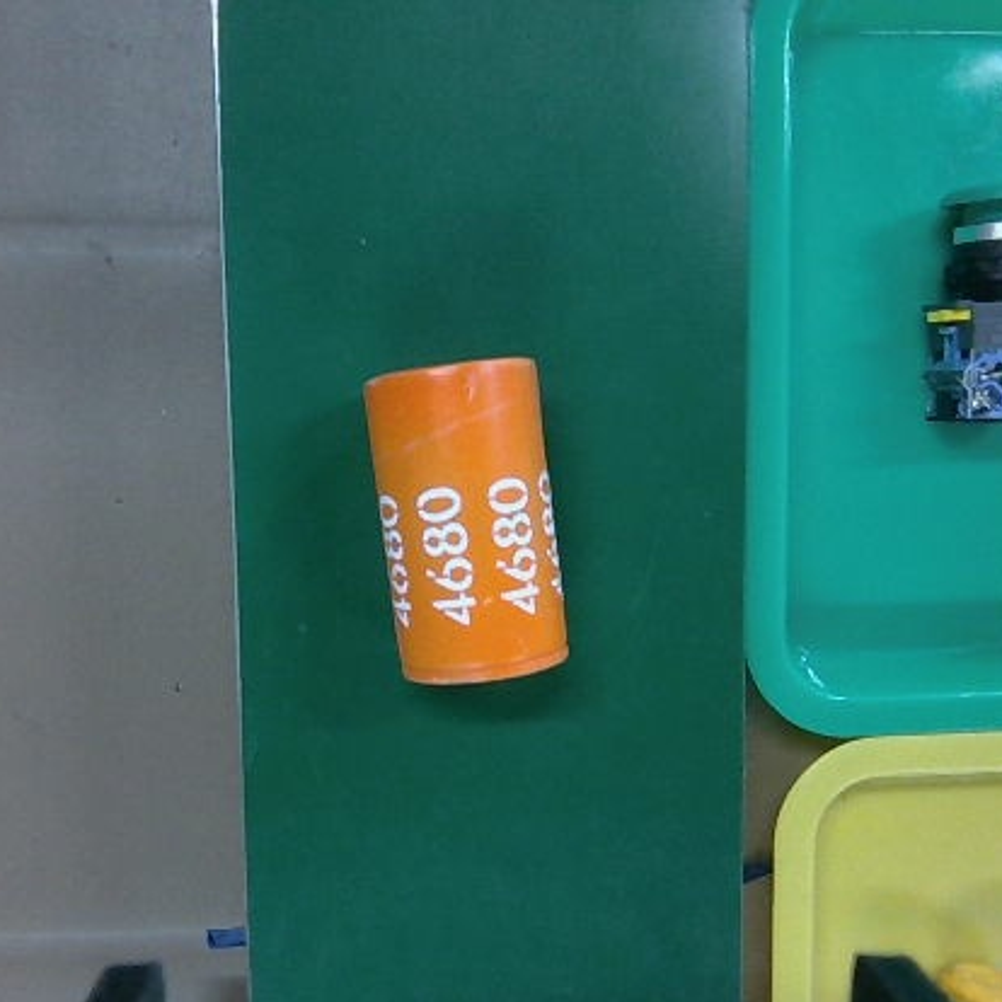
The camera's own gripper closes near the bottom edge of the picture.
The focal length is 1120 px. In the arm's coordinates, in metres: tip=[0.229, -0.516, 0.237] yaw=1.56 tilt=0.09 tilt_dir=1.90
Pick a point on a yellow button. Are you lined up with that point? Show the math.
Yellow button: at (986, 993)
Where the gripper would land: (411, 748)
Error right in the picture ~ 0.208 m
Error up in the picture ~ -0.107 m
Picture right, in the arm's axes = (cos(yaw), sin(yaw)) = (cos(1.56), sin(1.56)) = (0.011, 1.000)
Picture up, in the arm's axes = (-sin(yaw), cos(yaw)) = (-1.000, 0.011)
Move = error right * picture right + error up * picture up = 0.208 * (0.011, 1.000) + (-0.107) * (-1.000, 0.011) = (0.109, 0.207) m
Goal = tip + move = (0.229, -0.516) + (0.109, 0.207) = (0.338, -0.309) m
Length of the move = sqrt(0.109**2 + 0.207**2) = 0.234 m
Lined up (within 0.02 m)? 0.234 >= 0.02, so no
